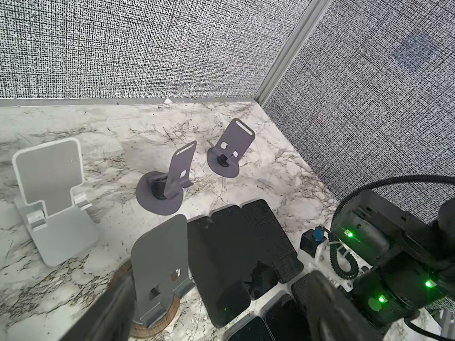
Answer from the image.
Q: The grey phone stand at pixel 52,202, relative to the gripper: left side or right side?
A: My answer: left.
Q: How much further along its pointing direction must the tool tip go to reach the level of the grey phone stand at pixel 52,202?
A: Approximately 17.6 centimetres.
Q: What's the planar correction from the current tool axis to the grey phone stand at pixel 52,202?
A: It's 20.1 centimetres to the left and 10.0 centimetres down in the gripper's frame.
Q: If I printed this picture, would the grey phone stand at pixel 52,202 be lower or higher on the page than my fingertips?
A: In the picture, the grey phone stand at pixel 52,202 appears higher than the fingertips.
